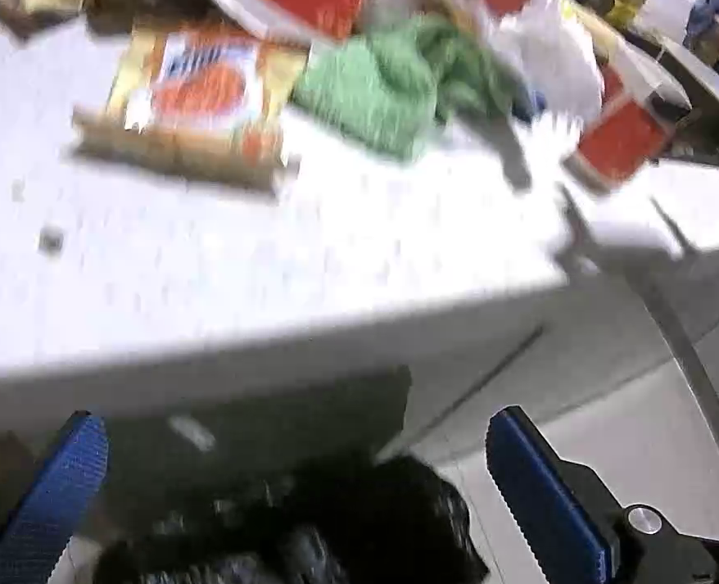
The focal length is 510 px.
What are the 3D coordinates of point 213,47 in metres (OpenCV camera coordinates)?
(-0.065, -0.114, 0.208)

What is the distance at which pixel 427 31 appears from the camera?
9.53 inches

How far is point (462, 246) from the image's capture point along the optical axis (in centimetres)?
22.3

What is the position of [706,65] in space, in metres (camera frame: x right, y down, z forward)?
(0.912, -0.562, 0.971)

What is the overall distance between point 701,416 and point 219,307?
5.556ft

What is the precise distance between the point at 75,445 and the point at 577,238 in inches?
10.01

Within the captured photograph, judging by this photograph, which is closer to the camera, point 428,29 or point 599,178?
point 428,29

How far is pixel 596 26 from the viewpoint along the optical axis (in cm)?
34.7

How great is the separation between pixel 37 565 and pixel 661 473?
1.454 m

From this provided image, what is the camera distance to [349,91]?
0.234 meters

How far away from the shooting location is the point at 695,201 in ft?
1.198

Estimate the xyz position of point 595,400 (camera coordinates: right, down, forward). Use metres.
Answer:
(0.616, 0.279, 1.184)

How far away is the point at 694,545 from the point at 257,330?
0.461 ft

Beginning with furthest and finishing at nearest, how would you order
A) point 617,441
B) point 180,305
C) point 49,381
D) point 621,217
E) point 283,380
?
point 617,441 → point 621,217 → point 283,380 → point 180,305 → point 49,381

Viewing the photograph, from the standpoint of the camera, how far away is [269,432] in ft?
1.183

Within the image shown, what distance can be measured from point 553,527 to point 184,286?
0.446ft

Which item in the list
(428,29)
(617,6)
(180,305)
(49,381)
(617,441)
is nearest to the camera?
(49,381)

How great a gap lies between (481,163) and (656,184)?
188mm

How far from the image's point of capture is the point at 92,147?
7.42 inches

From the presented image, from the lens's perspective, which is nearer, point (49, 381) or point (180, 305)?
point (49, 381)

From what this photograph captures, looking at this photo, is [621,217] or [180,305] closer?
[180,305]

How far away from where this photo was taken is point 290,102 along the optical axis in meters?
0.246

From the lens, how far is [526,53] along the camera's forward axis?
0.830 feet
